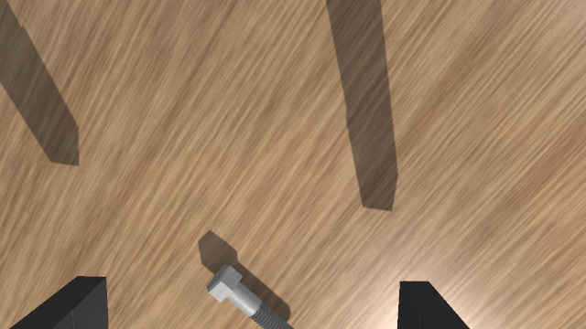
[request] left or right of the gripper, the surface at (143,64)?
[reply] Left.
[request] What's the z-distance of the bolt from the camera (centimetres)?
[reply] Roughly 16.4 centimetres.
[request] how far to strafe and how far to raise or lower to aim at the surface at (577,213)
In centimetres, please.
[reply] Right by 11.4 centimetres / up by 2.6 centimetres.
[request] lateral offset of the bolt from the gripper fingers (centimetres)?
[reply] Left by 0.6 centimetres.
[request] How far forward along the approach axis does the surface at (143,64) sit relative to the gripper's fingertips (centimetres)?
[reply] Roughly 2.1 centimetres.
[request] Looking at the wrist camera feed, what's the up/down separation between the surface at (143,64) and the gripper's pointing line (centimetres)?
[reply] Up by 7.8 centimetres.
